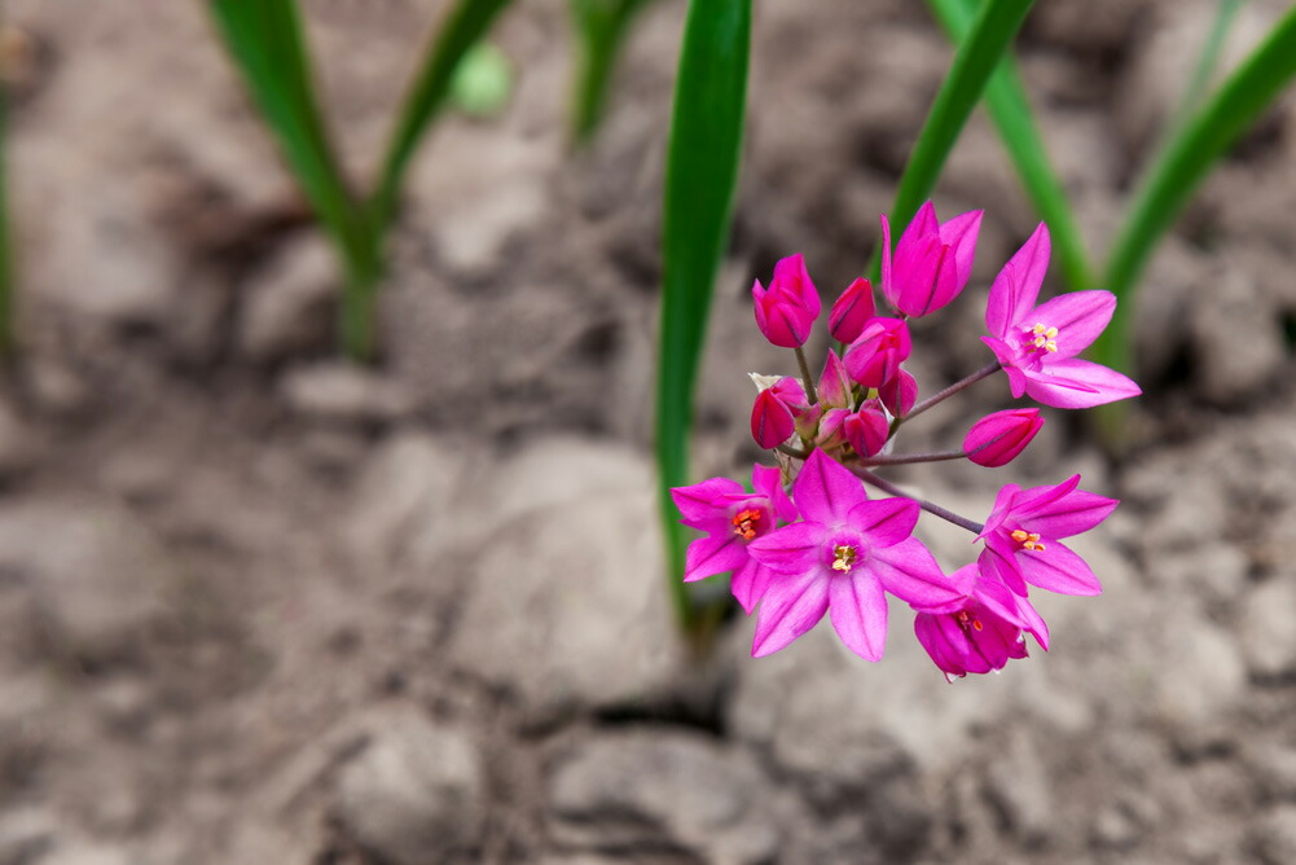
Question: In this picture, how far from the camera is the spot at pixel [1050, 560]? Roughly is fine. Spell it out.
Answer: one hundred thirty-three millimetres

Question: In this picture, how far from the camera is the pink flower cluster? Roughly is fine. Spell it out.
Answer: one hundred twenty-eight millimetres

Question: In this picture, how far from the camera is the pink flower near [842, 565]? Roughly is fine. Spell it out.
Answer: one hundred twenty-eight millimetres

Question: In this picture, how far from the camera is the pink flower bud near [930, 260]? Roughly is fine. Spell it out.
Answer: one hundred thirty-two millimetres

Question: In this picture, how far from the camera is the magenta petal near [1018, 284]? Roughly is fine. Spell it out.
Answer: one hundred thirty-five millimetres

